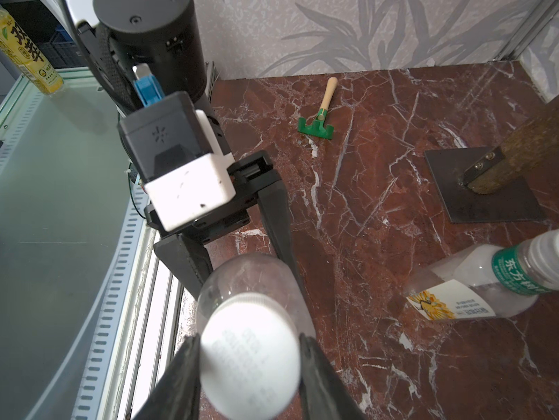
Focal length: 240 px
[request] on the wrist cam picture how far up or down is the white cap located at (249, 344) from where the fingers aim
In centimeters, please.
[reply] 0.7 centimeters up.
